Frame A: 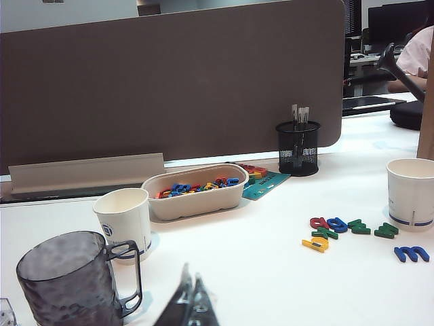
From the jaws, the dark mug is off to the left as seen in the photo.
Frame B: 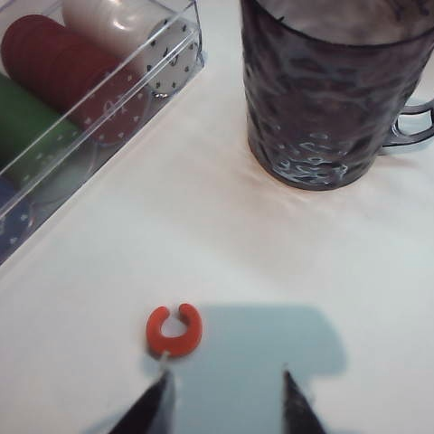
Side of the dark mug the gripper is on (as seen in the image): left
